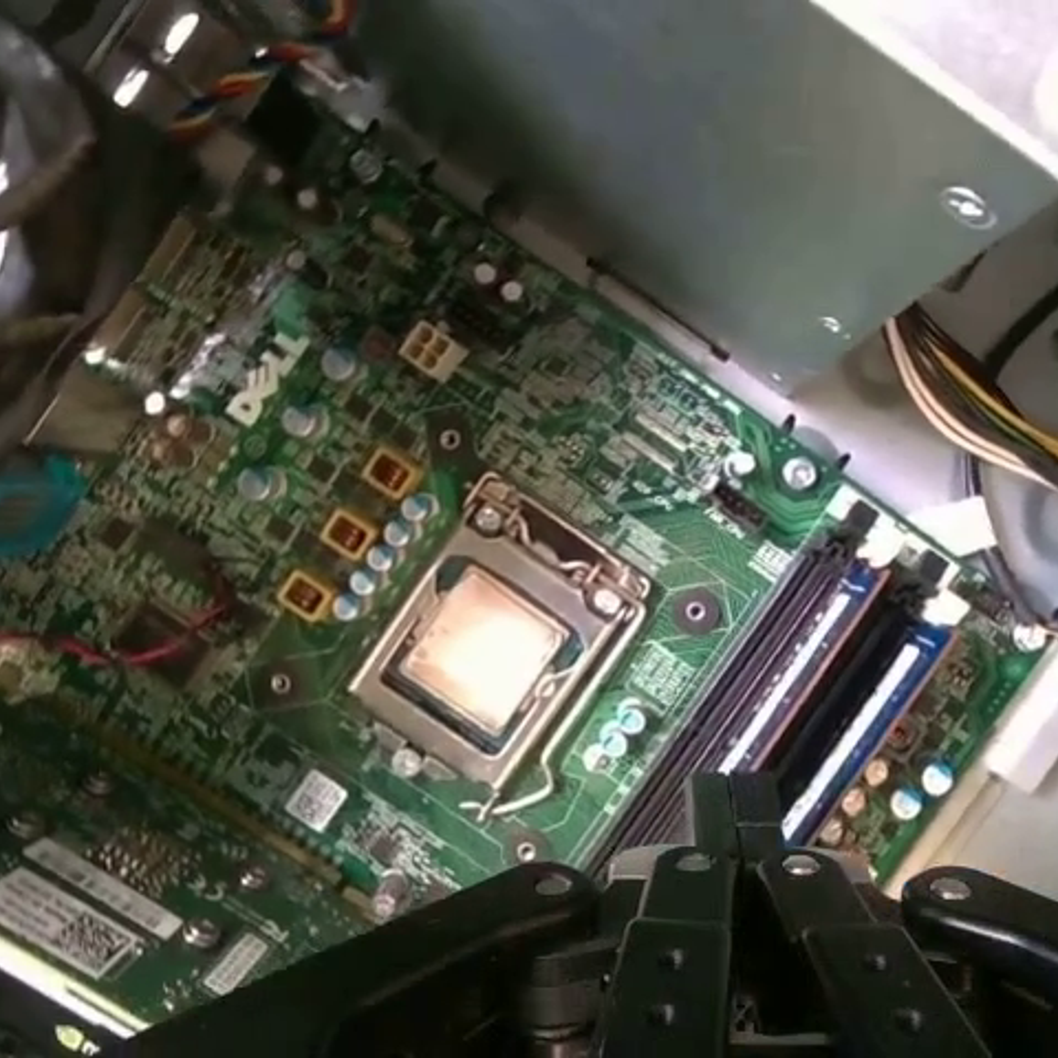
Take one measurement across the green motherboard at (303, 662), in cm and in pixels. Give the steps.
Actual size ≈ 17.4 cm
Edge pixels: (84, 982), (566, 281)
Apparent size = √((566 − 84)² + (982 − 281)²) = 851 px
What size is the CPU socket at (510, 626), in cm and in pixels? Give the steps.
Actual size ≈ 6.6 cm
Edge pixels: (427, 751), (575, 529)
Apparent size = √((575 − 427)² + (751 − 529)²) = 267 px
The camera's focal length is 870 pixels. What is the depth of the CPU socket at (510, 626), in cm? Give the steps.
Depth = focal length × actual size / apparent size = 870 × 6.6 / 267 = 21.5 cm
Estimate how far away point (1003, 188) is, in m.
0.085
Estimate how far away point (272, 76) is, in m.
0.186
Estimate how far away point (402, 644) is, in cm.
21.5
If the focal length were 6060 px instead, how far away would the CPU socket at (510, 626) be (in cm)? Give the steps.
Depth = focal length × actual size / apparent size = 6060 × 6.6 / 267 = 149.8 cm
